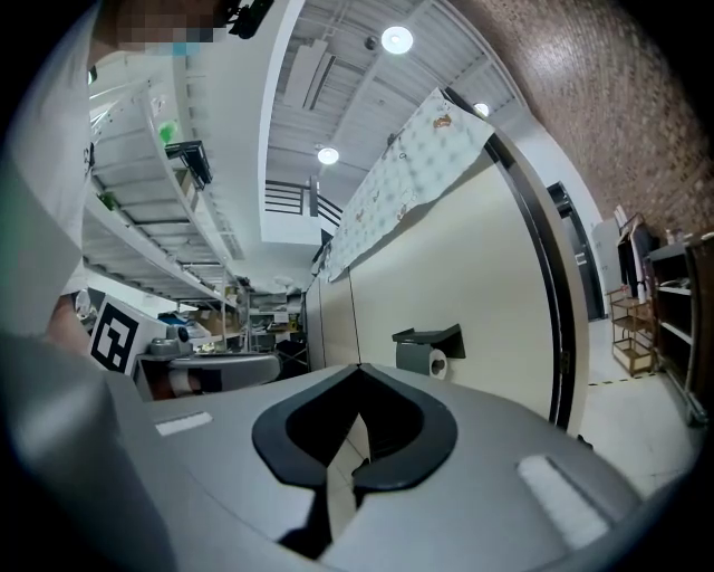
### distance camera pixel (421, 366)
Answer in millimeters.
383 millimeters

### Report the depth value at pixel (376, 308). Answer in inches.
30.0 inches

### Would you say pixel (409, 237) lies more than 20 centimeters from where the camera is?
yes

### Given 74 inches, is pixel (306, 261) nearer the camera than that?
no

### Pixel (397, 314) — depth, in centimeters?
62.6 centimeters

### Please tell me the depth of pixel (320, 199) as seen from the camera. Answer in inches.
135.7 inches

